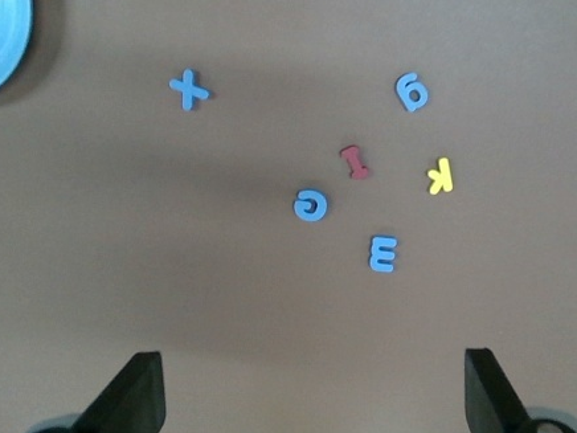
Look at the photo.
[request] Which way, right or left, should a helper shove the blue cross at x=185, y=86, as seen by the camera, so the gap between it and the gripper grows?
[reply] left
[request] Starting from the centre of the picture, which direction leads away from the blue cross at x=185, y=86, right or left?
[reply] right
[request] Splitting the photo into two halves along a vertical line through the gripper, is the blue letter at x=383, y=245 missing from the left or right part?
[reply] left
